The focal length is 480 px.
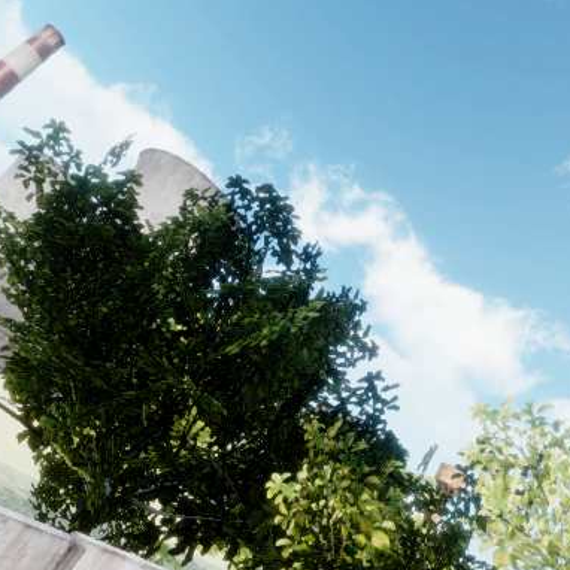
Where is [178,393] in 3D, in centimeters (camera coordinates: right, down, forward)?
(-173, 175, 764)

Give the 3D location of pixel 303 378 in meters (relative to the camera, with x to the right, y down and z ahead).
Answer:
(0.39, 2.06, 10.54)

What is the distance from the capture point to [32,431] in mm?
8477

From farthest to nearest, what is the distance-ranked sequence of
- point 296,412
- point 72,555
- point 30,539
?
1. point 296,412
2. point 72,555
3. point 30,539

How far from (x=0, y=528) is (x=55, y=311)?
3159 mm

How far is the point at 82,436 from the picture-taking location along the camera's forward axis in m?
7.37

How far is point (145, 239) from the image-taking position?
25.9 ft

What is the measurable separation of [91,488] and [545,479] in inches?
237

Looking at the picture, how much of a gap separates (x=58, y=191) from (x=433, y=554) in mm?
8031

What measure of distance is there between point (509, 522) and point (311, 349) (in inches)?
160

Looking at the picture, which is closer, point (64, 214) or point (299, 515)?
point (299, 515)

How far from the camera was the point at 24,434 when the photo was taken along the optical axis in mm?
8350

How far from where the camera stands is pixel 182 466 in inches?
282

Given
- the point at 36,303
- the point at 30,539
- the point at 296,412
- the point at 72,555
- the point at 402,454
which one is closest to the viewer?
the point at 30,539

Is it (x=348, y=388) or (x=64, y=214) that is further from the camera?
(x=348, y=388)

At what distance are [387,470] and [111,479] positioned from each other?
10.1m

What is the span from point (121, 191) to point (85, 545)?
17.1 ft

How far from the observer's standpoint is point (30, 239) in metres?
6.28

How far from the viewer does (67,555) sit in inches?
205

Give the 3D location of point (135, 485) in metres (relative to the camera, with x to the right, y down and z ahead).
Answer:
(-2.67, 3.56, 8.37)

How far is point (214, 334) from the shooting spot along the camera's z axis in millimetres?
8461

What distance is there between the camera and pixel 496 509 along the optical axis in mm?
5224

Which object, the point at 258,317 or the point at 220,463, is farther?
the point at 258,317
